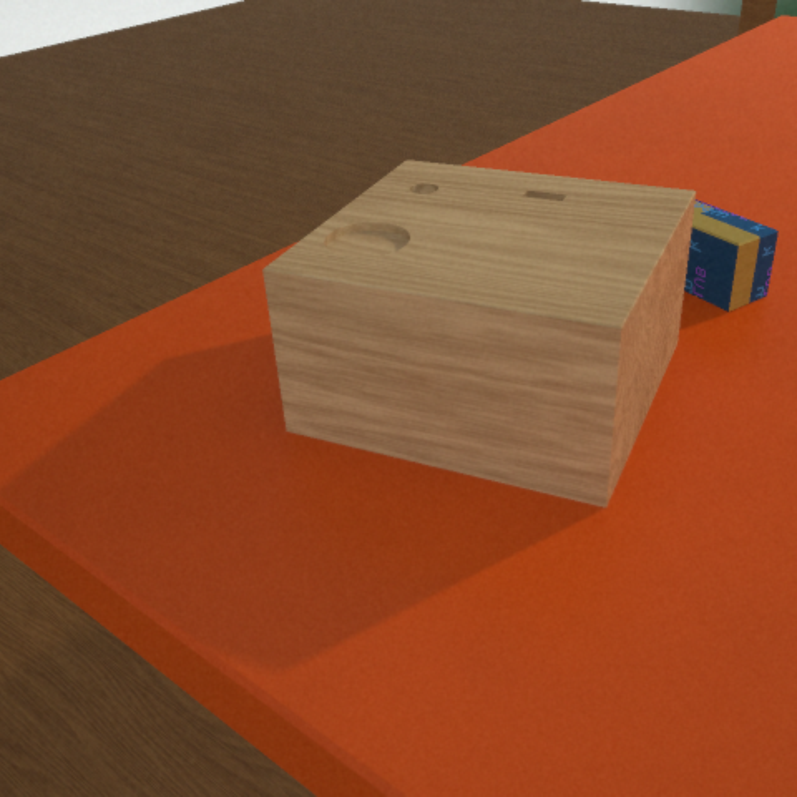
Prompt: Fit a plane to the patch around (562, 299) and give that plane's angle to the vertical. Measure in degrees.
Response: roughly 90 deg

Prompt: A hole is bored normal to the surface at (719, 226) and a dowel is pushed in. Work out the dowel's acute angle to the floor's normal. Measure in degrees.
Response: roughly 1 deg

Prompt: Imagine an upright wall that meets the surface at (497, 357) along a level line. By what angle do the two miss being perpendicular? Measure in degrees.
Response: roughly 90 deg

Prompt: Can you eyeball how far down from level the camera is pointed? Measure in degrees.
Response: roughly 33 deg

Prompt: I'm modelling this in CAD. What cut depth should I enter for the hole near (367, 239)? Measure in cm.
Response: roughly 0.3cm

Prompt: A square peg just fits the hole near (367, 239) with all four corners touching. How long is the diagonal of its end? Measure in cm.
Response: roughly 3.1cm

